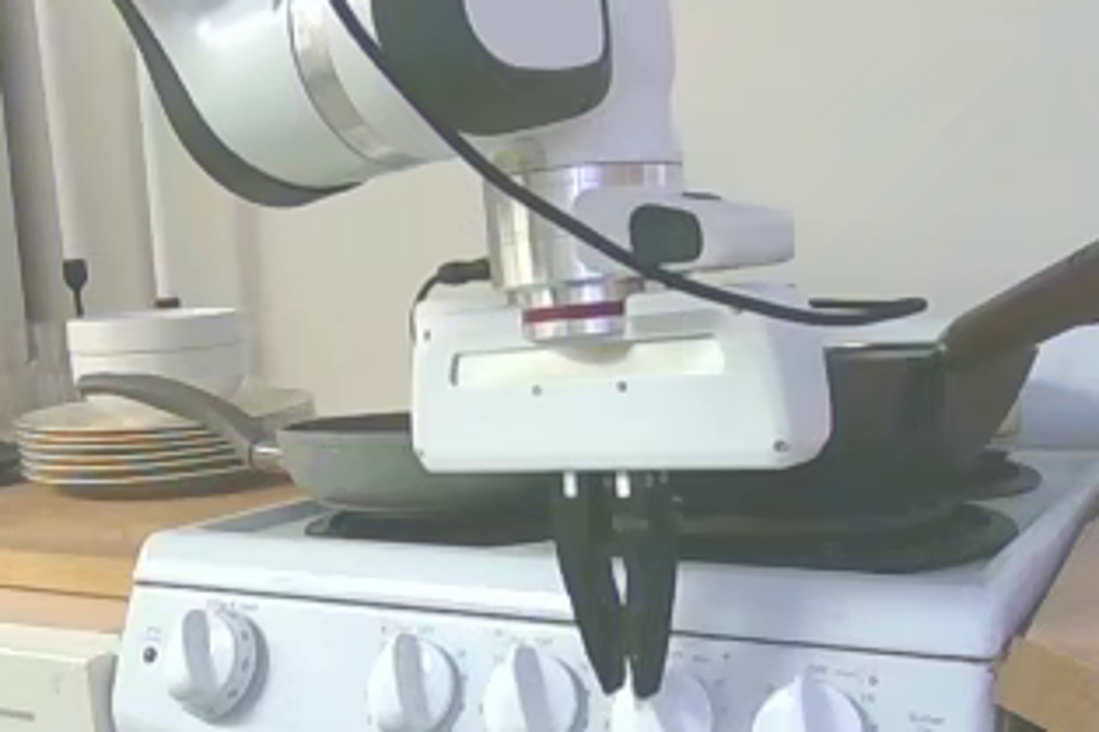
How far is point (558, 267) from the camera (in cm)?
55.8
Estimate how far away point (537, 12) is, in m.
0.498
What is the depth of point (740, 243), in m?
0.528
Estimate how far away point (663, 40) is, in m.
0.568
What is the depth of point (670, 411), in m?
0.560
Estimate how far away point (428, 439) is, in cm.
64.0
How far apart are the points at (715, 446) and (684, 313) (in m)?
0.054
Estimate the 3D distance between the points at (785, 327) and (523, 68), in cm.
13.9
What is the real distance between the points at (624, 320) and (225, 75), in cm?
18.2
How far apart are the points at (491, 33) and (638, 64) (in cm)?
9.2
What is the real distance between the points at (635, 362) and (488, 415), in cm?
8.1
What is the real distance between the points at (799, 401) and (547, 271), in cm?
11.3
